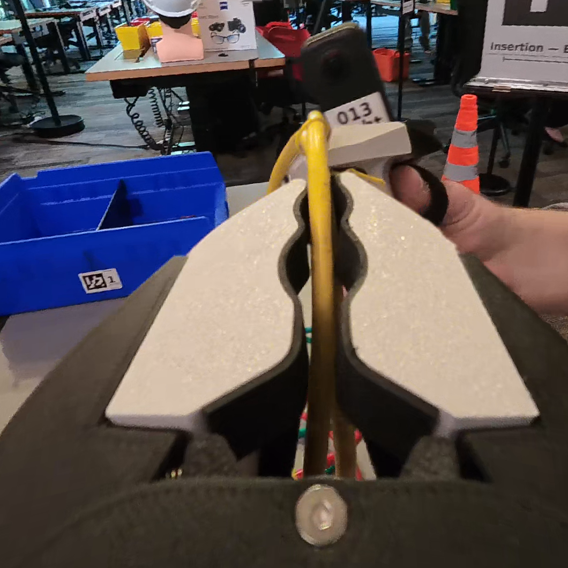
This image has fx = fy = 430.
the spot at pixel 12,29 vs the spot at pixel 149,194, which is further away spot at pixel 12,29
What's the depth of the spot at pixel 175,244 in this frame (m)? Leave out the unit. 0.509
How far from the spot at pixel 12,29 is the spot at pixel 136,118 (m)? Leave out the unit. 2.723
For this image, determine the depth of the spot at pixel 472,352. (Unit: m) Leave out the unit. 0.072
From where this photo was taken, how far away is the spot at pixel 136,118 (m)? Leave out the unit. 1.940
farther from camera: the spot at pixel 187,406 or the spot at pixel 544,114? spot at pixel 544,114
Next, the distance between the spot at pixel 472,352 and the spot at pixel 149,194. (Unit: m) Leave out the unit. 0.666
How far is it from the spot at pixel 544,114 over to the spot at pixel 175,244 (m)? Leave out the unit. 0.585
